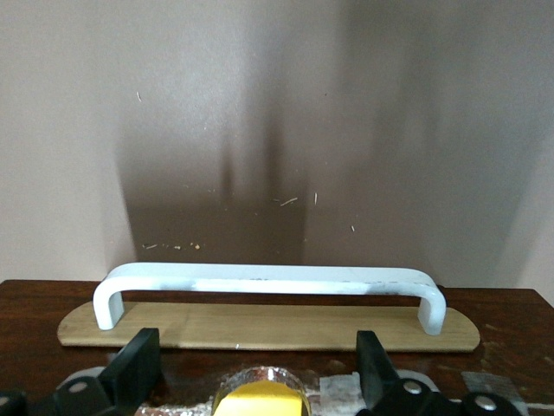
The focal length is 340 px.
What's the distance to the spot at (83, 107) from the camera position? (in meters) Roughly 0.267 meters
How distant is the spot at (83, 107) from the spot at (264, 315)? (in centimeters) Roughly 21.7 centimeters
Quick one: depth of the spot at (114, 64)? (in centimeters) Roughly 25.3 centimeters
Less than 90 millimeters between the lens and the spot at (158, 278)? No
